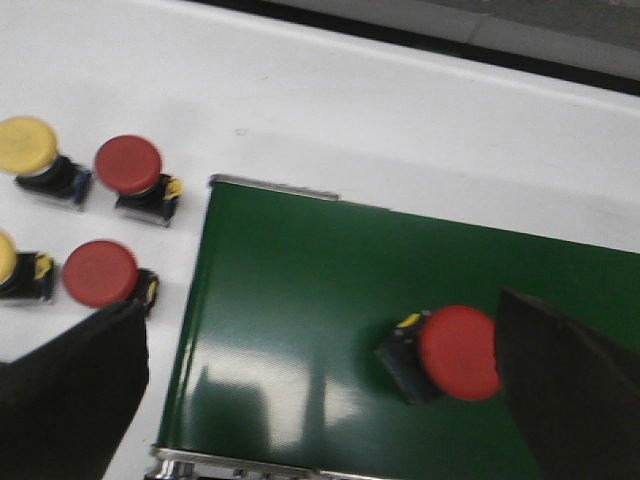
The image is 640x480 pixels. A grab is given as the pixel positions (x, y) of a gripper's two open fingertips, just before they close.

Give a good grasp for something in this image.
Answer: [[91, 203], [182, 165]]

